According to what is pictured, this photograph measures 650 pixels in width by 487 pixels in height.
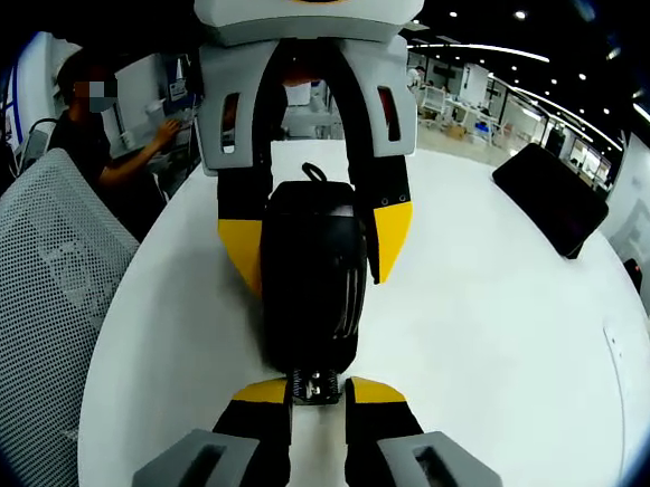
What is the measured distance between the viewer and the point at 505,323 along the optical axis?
0.15 metres

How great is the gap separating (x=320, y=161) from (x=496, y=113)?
5.77 meters

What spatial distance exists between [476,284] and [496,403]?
0.363 ft

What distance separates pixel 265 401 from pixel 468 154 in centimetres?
358.7

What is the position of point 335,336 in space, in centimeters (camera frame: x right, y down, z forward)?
(0.5, 4.4, 10.4)

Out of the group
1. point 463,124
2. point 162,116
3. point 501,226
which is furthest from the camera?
point 463,124

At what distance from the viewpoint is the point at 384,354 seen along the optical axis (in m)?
0.14

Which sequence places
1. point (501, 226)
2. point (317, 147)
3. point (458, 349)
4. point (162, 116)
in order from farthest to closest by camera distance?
point (162, 116), point (317, 147), point (501, 226), point (458, 349)

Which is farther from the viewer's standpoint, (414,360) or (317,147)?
(317,147)

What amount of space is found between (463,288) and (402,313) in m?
0.07

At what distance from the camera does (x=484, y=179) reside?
37.3cm

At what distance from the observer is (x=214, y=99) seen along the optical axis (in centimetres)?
8.2

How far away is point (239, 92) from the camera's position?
8.2 cm

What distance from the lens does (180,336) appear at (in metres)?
0.14

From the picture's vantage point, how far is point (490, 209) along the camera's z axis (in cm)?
28.8

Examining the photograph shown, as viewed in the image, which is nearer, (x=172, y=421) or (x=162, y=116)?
(x=172, y=421)

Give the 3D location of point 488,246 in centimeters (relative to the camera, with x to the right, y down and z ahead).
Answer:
(18.7, 0.0, 22.5)

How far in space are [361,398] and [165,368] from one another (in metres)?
0.13

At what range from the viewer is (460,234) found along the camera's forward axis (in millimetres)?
238

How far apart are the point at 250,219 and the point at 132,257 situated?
21.1 cm

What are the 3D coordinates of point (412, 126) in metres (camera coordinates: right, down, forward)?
(0.041, -0.055, 0.096)

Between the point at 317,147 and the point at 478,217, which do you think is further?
the point at 317,147

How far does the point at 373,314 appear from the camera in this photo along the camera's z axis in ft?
0.54
